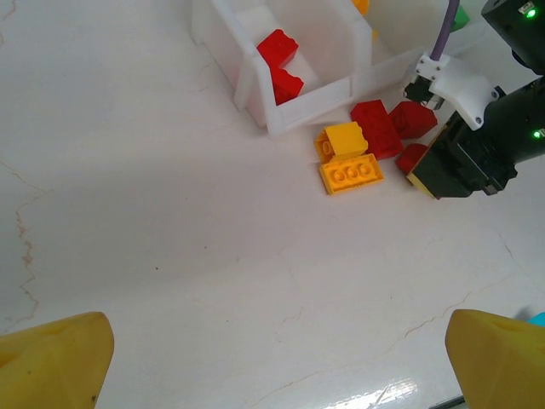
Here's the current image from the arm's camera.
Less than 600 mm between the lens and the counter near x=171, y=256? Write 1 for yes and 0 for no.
1
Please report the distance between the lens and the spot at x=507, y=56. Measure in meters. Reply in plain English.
The range from the camera to the spot at x=507, y=56 is 0.490 m.
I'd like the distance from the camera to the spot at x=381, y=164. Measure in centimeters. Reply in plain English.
The spot at x=381, y=164 lies at roughly 37.1 cm from the camera.
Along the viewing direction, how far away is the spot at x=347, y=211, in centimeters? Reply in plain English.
From where the picture was taken, the spot at x=347, y=211 is about 34.3 cm away.
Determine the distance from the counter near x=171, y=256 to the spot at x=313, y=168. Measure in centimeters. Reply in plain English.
The real-world distance between the counter near x=171, y=256 and the spot at x=313, y=168 is approximately 16.5 cm.
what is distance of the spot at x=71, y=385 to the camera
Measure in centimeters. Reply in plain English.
The camera is separated from the spot at x=71, y=385 by 7.7 cm.
